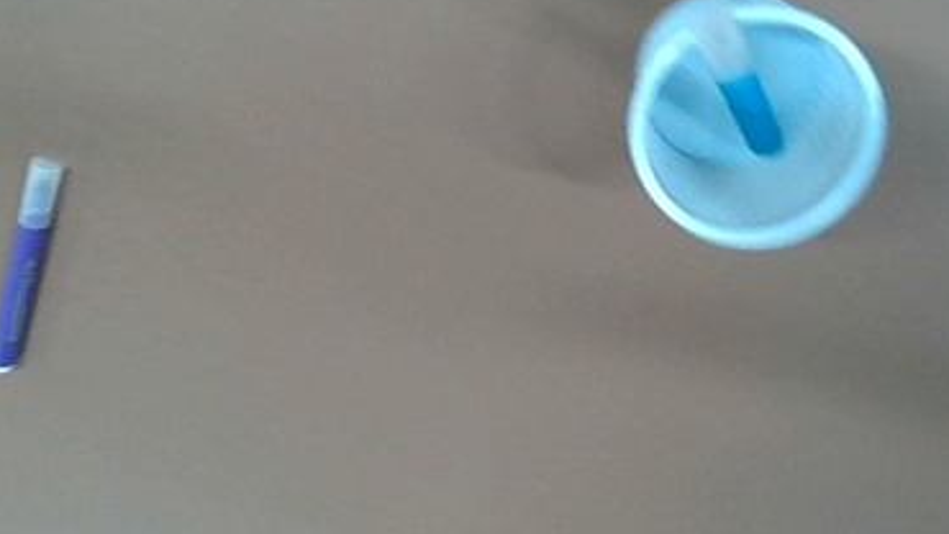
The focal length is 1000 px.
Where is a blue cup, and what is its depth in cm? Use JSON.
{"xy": [760, 109], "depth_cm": 39.6}
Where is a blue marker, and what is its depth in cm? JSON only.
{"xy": [29, 242], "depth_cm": 52.4}
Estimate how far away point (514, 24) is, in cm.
45.8
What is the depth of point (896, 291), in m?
0.478
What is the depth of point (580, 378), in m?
0.518
